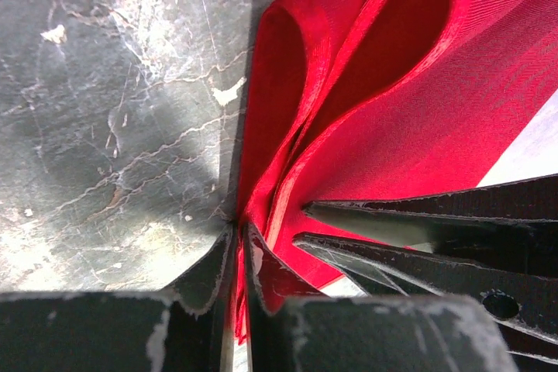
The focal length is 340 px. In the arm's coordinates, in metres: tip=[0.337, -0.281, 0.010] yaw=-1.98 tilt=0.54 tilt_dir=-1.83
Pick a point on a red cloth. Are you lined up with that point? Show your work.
Red cloth: pixel (369, 125)
Spot straight below the gripper: (238, 228)
Error right in the image: about 0.067 m
Error up in the image: about 0.031 m
Image right, in the arm's axes = (cos(yaw), sin(yaw)) = (cos(-1.98), sin(-1.98)) = (-0.398, -0.917)
Image up, in the arm's axes = (-sin(yaw), cos(yaw)) = (0.917, -0.398)
Move = error right * image right + error up * image up = 0.067 * (-0.398, -0.917) + 0.031 * (0.917, -0.398) = (0.002, -0.074) m
Goal = tip + move = (0.337, -0.281) + (0.002, -0.074) = (0.339, -0.355) m
Distance to move = sqrt(0.002^2 + (-0.074)^2) = 0.074 m
Lined up (within 0.02 m)? 0.074 >= 0.02, so no
